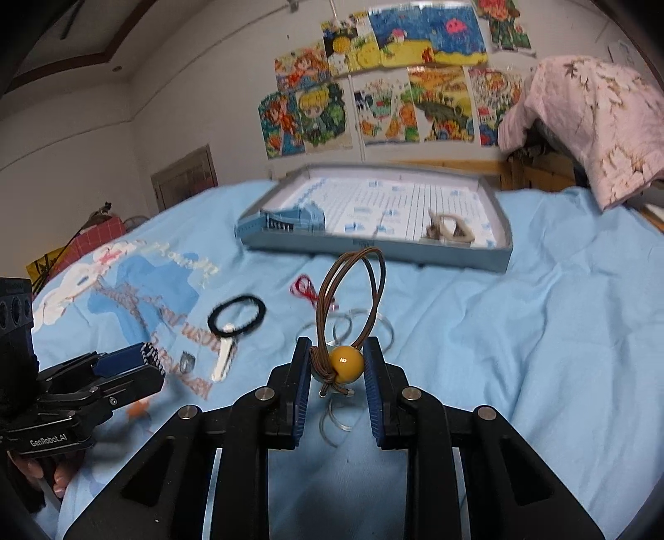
the white clip @ (x=224, y=359)/the grey shallow box @ (x=415, y=253) closer to camera: The white clip.
camera proximity the yellow bead @ (x=347, y=364) vs point (x=194, y=297): The yellow bead @ (x=347, y=364).
Distance (the yellow bead @ (x=347, y=364), point (x=323, y=116)): 1284 mm.
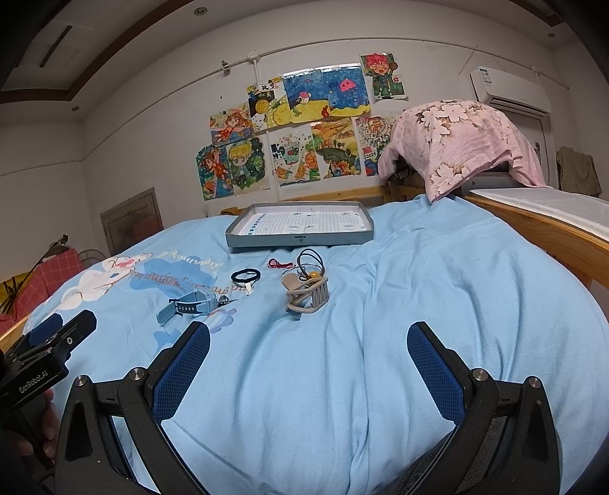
the blue-grey watch @ (x=190, y=305)/the pink flowered cloth @ (x=457, y=141) closer to camera: The blue-grey watch.
camera proximity point (x=267, y=414) vs the shallow grey box lid @ (x=301, y=240): Point (x=267, y=414).
Distance (point (x=414, y=119), the blue-grey watch @ (x=190, y=305)): 862 mm.
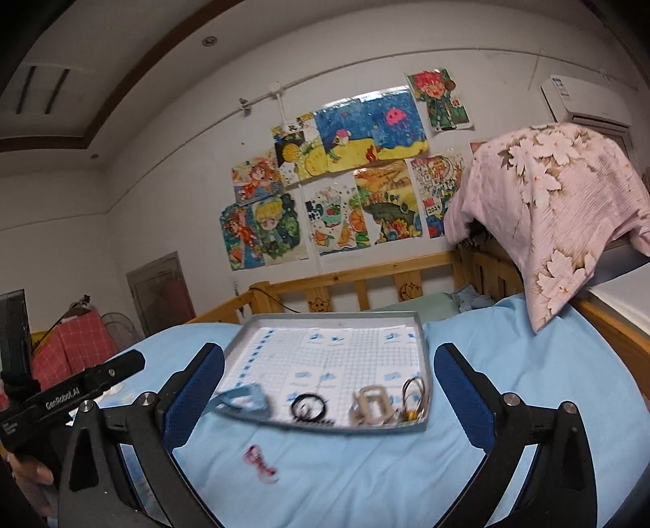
point (x=306, y=156)/point (x=523, y=193) closer to camera: Point (x=523, y=193).
camera proximity point (x=365, y=399) vs point (x=178, y=258): Point (x=365, y=399).
Distance (point (x=423, y=427), point (x=306, y=156)): 1216 mm.
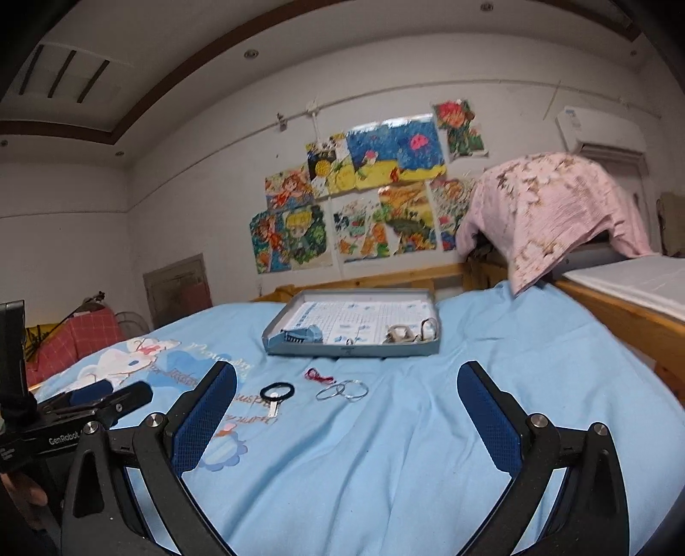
point (x=139, y=262)/point (x=542, y=179) closer to camera: Point (x=542, y=179).
camera proximity point (x=552, y=391) vs point (x=531, y=259): Point (x=552, y=391).
Distance (point (x=531, y=259), point (x=542, y=179)): 236 mm.
